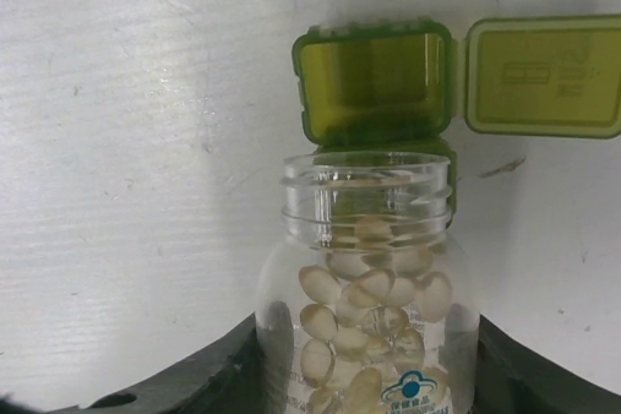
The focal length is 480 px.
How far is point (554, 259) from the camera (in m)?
0.179
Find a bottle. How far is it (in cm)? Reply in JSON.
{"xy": [368, 315], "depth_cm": 9.3}
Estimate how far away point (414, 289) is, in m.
0.094
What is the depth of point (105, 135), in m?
0.148
